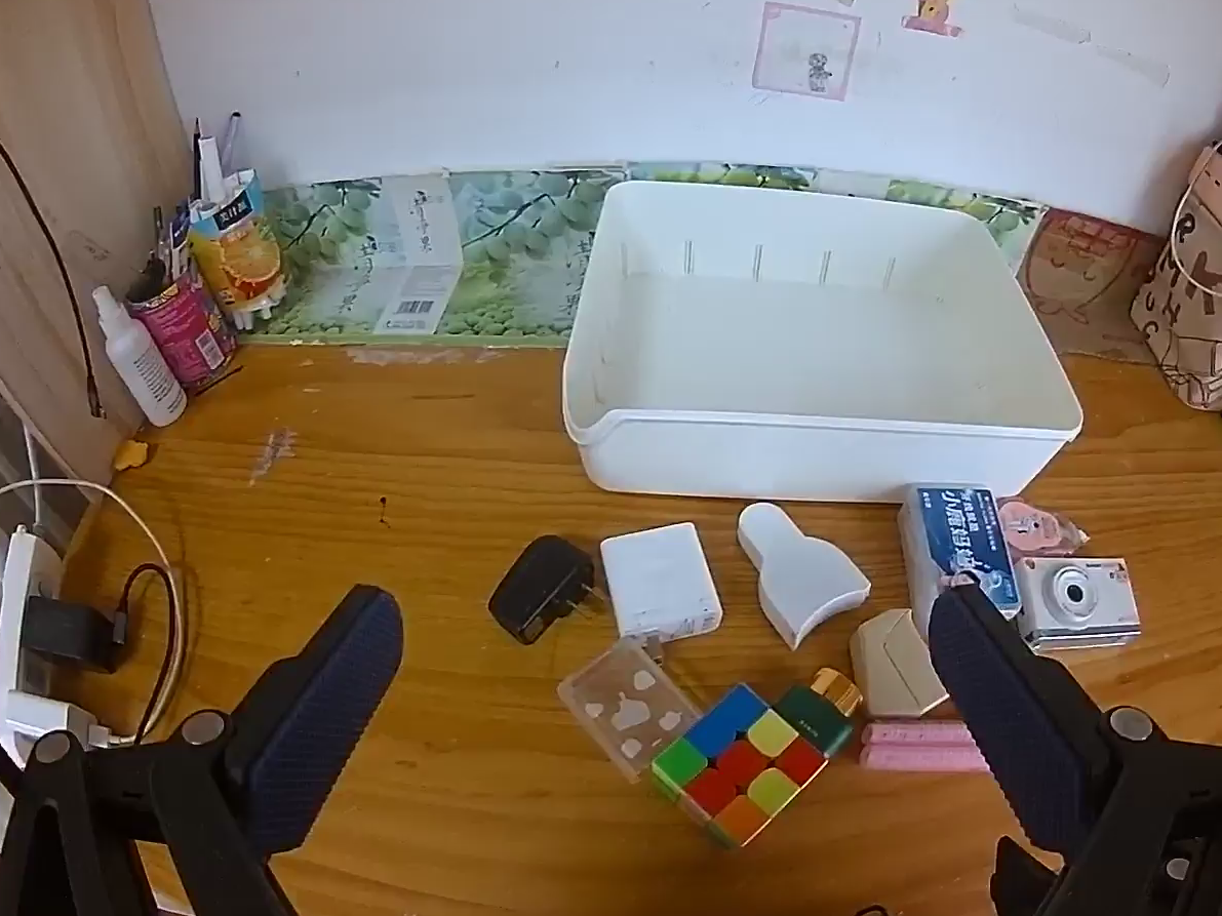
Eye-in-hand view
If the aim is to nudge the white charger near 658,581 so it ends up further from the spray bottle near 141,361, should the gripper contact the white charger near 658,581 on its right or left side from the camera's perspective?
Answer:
left
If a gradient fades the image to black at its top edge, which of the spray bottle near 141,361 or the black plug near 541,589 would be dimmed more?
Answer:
the spray bottle
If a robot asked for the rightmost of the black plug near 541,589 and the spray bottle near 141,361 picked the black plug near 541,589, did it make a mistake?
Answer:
no
